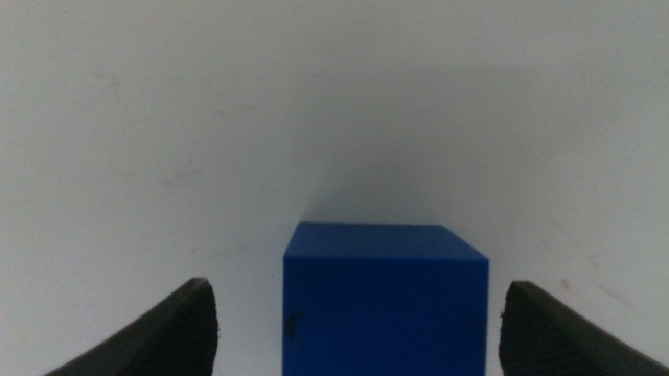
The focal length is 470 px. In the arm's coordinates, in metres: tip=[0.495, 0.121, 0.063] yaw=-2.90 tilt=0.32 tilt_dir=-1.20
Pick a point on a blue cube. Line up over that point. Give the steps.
Blue cube: at (386, 298)
Where the gripper would land: (361, 313)
Offset right in the picture ≈ 0.005 m
Offset up in the picture ≈ 0.005 m
Picture right, in the arm's axes = (cos(yaw), sin(yaw)) = (cos(-2.90), sin(-2.90)) = (-0.971, -0.239)
Picture up, in the arm's axes = (-sin(yaw), cos(yaw)) = (0.239, -0.971)
Move = offset right × picture right + offset up × picture up = 0.005 × (-0.971, -0.239) + 0.005 × (0.239, -0.971) = (-0.004, -0.006) m
New position = tip + move = (0.495, 0.121) + (-0.004, -0.006) = (0.491, 0.115) m
Length of the move = √((-0.004)² + (-0.006)²) = 0.007 m
Already lined up (within 0.02 m)? 0.007 < 0.02, so yes
